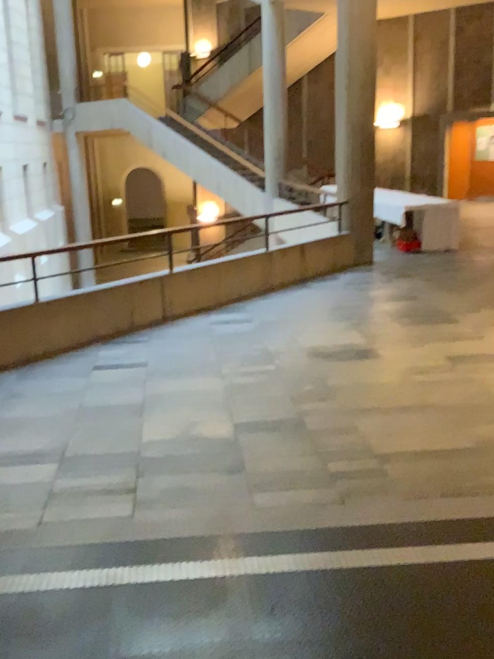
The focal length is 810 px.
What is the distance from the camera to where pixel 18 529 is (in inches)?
150

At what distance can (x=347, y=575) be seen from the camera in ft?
10.6

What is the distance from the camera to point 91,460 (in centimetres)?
463

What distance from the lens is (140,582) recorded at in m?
3.21

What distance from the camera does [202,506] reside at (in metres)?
4.02

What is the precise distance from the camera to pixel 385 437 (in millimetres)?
4834

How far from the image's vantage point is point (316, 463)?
14.7 feet

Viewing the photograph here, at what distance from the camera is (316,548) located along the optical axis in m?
3.49
